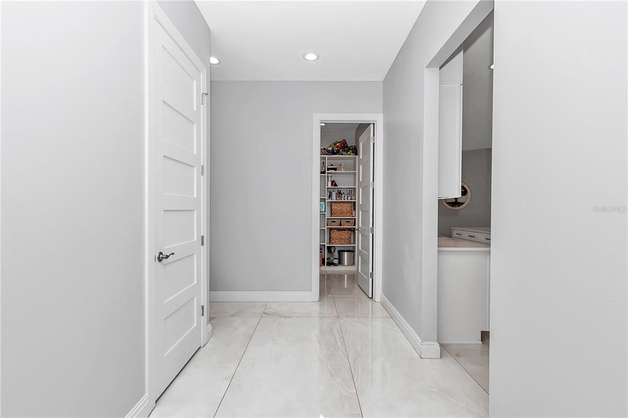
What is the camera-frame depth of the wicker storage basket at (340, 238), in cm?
659.4
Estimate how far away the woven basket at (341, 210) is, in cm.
656.2
